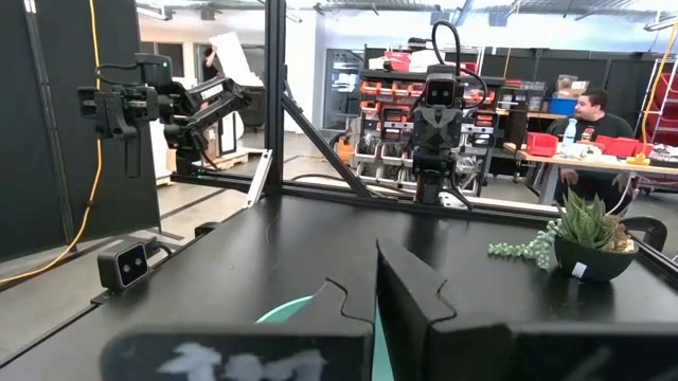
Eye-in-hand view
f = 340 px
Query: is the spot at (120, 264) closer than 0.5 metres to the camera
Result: Yes.
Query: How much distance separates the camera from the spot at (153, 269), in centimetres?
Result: The camera is 45.8 centimetres from the spot at (153, 269).
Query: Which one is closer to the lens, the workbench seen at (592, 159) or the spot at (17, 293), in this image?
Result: Looks like the spot at (17, 293).
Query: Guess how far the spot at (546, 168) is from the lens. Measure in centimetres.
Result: Its depth is about 253.5 centimetres.
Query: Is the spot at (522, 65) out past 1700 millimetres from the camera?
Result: Yes.
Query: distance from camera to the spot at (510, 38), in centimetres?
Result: That's 394.9 centimetres.
